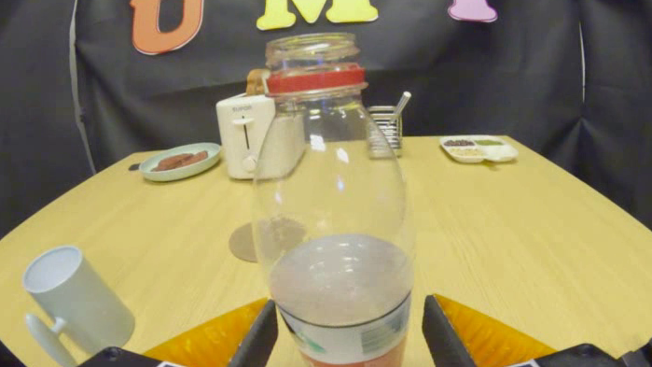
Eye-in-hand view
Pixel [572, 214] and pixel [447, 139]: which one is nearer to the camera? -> pixel [572, 214]
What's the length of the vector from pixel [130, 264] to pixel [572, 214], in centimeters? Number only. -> 56.3
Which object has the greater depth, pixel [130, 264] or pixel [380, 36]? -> pixel [380, 36]
